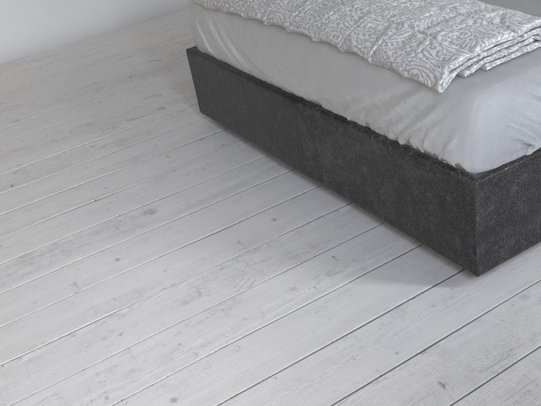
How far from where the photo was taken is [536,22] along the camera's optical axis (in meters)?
1.82

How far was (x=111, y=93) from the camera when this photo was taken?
12.1 feet

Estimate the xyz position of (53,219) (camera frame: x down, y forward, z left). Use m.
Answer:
(0.06, 2.64, 0.76)

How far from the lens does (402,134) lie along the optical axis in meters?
1.93

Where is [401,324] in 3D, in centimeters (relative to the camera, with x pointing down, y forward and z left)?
(30, 183, -33)

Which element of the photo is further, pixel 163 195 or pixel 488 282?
pixel 163 195

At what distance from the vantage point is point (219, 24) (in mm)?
2688

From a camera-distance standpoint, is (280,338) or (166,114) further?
(166,114)

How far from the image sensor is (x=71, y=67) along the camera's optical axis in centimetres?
415

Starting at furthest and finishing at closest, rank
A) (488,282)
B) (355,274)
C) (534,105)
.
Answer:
(355,274), (488,282), (534,105)

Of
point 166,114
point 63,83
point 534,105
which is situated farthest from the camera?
point 63,83

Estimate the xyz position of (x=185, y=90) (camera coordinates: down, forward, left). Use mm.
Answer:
(-527, 3546, 396)

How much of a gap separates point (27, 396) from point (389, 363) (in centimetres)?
89

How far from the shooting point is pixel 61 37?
181 inches

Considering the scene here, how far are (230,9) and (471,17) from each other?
0.94 meters

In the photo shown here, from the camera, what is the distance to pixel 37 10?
447cm

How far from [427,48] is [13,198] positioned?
1714 mm

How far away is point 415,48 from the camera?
73.5 inches

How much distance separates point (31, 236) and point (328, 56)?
1185 millimetres

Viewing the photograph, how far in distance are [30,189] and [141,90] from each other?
0.95 meters

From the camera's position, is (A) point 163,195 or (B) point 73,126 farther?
(B) point 73,126

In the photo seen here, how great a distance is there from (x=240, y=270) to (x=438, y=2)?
0.95 metres

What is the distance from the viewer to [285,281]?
2.08m
